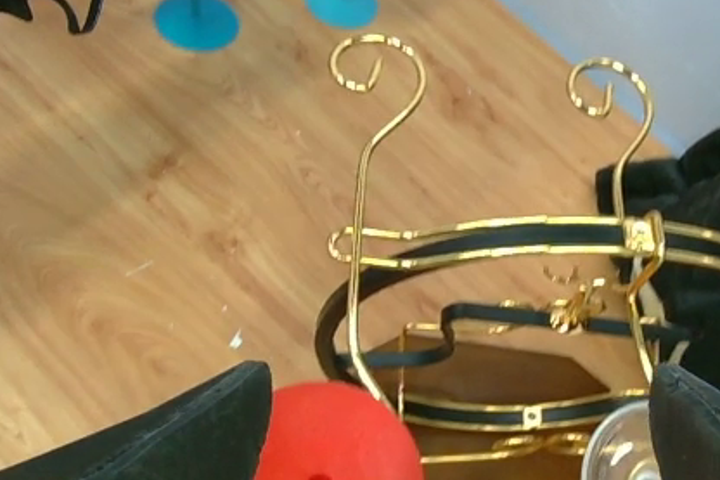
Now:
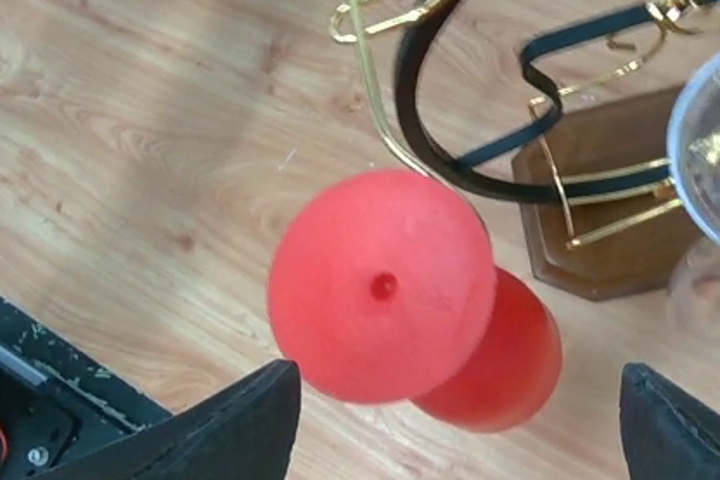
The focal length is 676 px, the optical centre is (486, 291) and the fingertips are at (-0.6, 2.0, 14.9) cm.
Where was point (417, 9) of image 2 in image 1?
[404, 259]
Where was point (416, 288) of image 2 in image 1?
out of view
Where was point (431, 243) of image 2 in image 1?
[373, 464]
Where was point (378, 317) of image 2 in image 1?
out of view
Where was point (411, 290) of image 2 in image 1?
out of view
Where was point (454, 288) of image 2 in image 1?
out of view
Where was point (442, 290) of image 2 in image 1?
out of view
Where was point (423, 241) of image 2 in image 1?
[366, 459]
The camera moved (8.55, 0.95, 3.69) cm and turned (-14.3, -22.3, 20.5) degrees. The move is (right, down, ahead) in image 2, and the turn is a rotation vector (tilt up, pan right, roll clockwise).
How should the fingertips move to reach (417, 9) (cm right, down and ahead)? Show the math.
In image 1: (404, 259)
Lens distortion: small
Without the rotation = (404, 259) rotated by (14.3, 22.3, -20.5) degrees = (631, 67)
Shift in x = 631 - 417 = 214 px
Pixels from centre = 631 - 486 = 145 px
Depth = (focal length × move right - pixels from centre × move ahead) / shift = (676 × 8.55 - 145 × 3.69) / 214 = (5779.8 - 535.05) / 214 = 5244.75 / 214 = 24.5 cm
Right of the camera = (x - centre x) × depth / focal length = (417 - 486) × 24.5 / 676 = -2.5 cm
Down from the camera = (y - centre y) × depth / focal length = (9 - 291) × 24.5 / 676 = -10.2 cm
Offset = (right, down, depth) - fingertips = (-2.5, -10.2, 24.5) - (-0.6, 2.0, 14.9) = (-1.9, -12.2, 9.6) cm
Between the fingers? no
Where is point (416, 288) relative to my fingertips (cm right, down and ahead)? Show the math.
In image 1: out of view, so can't triangulate
Depth by eye ≈ 21.1 cm
Right of the camera = (x - centre x) × depth / focal length = (416 - 486) × 21.1 / 676 = -2.2 cm
Down from the camera = (y - centre y) × depth / focal length = (288 - 291) × 21.1 / 676 = -0.1 cm
Offset = (right, down, depth) - fingertips = (-2.2, -0.1, 21.1) - (-0.6, 2.0, 14.9) = (-1.6, -2.1, 6.2) cm
Between the fingers? no
